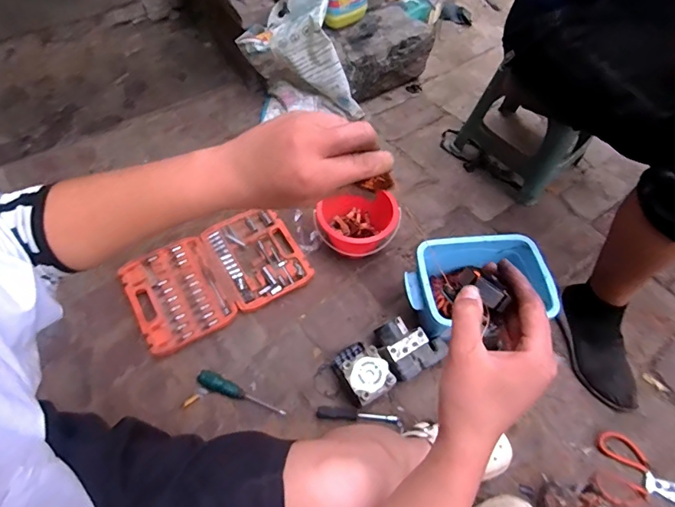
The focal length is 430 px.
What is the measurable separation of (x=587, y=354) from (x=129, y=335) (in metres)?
0.974

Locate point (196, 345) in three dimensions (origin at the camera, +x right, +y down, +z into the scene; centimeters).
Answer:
(-30.3, 19.8, 92.0)

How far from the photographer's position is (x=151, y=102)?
4.306 feet

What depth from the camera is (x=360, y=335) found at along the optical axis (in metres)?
0.959

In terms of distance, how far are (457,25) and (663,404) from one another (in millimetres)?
1337

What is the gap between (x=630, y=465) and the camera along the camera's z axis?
2.646ft

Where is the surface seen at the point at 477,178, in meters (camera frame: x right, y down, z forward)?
(0.390, -0.207, 1.188)

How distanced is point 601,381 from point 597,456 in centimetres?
14.2

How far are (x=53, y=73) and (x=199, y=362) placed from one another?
1.068 m

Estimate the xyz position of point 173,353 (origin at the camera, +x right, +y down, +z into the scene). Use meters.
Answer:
(-0.343, 0.209, 0.894)

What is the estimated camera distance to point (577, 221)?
3.656ft

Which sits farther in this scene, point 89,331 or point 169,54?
point 169,54

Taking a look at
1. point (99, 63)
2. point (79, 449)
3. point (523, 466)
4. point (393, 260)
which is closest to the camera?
point (79, 449)

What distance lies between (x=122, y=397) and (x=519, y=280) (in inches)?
32.87

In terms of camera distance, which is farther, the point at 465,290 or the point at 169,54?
the point at 169,54

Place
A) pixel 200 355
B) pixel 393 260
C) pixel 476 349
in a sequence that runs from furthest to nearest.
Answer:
pixel 393 260, pixel 200 355, pixel 476 349

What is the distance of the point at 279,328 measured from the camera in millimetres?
949

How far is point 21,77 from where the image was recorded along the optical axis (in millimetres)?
1282

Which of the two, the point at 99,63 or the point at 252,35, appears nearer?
the point at 252,35

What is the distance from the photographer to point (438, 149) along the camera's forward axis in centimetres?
124.2

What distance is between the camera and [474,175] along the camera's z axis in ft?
3.914

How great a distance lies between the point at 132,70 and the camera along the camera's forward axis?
1.342 meters

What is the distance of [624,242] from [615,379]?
0.291 metres
